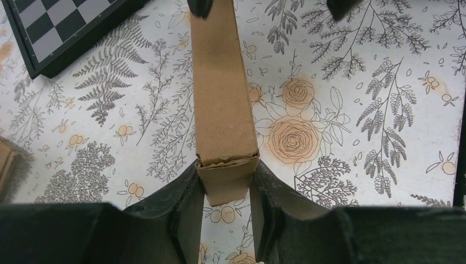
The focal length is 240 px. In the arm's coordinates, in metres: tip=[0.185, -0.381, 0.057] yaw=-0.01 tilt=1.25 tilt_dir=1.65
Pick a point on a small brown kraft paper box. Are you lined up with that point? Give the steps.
Small brown kraft paper box: at (227, 151)
Going straight down, the gripper lands at: (230, 164)
Offset right in the image ≈ 0.013 m
Offset up in the image ≈ -0.008 m, ignoring height (the point only appears above the landing spot because of the viewpoint)
Image right, in the arm's axes = (cos(yaw), sin(yaw)) = (cos(-0.01), sin(-0.01)) = (1.000, -0.010)
Image up, in the arm's axes = (-sin(yaw), cos(yaw)) = (0.010, 1.000)
Move = offset right × image right + offset up × image up = 0.013 × (1.000, -0.010) + (-0.008) × (0.010, 1.000) = (0.013, -0.008) m
Target = tip + move = (0.185, -0.381) + (0.013, -0.008) = (0.198, -0.389) m
Length of the move = √(0.013² + (-0.008)²) = 0.015 m
Lined up (within 0.02 m)? 0.015 < 0.02, so yes
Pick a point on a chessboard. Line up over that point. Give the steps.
Chessboard: at (59, 27)
Going straight down, the gripper lands at: (230, 164)
Offset right in the image ≈ -0.219 m
Offset up in the image ≈ 0.183 m
Image right, in the arm's axes = (cos(yaw), sin(yaw)) = (cos(-0.01), sin(-0.01)) = (1.000, -0.010)
Image up, in the arm's axes = (-sin(yaw), cos(yaw)) = (0.010, 1.000)
Move = offset right × image right + offset up × image up = -0.219 × (1.000, -0.010) + 0.183 × (0.010, 1.000) = (-0.217, 0.185) m
Target = tip + move = (0.185, -0.381) + (-0.217, 0.185) = (-0.032, -0.196) m
Length of the move = √((-0.217)² + 0.185²) = 0.285 m
Lined up before moving (within 0.02 m)? 0.285 ≥ 0.02, so no
